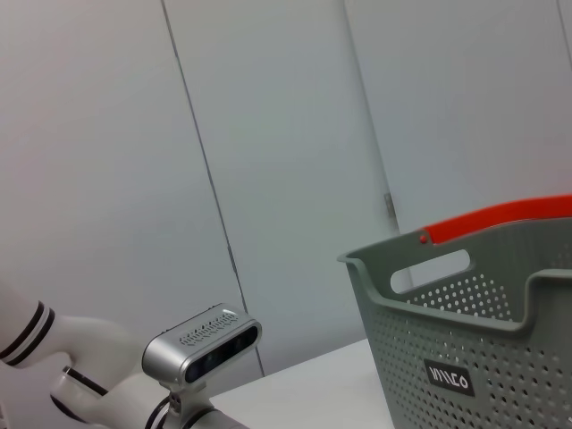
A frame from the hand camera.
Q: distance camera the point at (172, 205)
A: Roughly 94.0 centimeters from the viewpoint.
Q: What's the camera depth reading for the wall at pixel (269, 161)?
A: Estimated at 97.5 centimeters.
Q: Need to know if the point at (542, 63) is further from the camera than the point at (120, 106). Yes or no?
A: No
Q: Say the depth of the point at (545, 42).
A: 64.8 centimeters.
